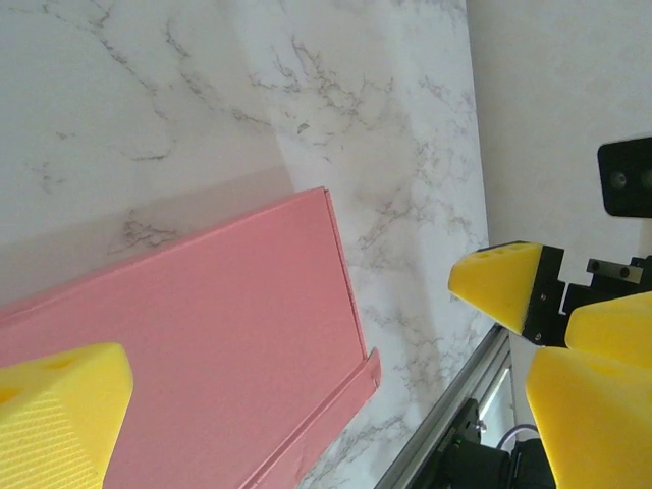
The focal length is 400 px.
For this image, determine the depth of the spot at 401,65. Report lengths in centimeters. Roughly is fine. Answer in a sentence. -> The depth of the spot at 401,65 is 41 cm.
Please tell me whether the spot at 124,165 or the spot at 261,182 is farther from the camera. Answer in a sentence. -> Out of the spot at 124,165 and the spot at 261,182, the one further from the camera is the spot at 261,182.
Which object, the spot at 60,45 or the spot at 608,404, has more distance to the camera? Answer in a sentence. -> Of the spot at 60,45 and the spot at 608,404, the one farther from the camera is the spot at 60,45.
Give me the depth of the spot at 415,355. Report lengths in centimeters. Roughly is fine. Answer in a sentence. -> Along the camera's viewing axis, the spot at 415,355 is 42 cm out.
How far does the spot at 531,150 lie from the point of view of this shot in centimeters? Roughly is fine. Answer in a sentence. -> The camera sees the spot at 531,150 at a depth of 62 cm.
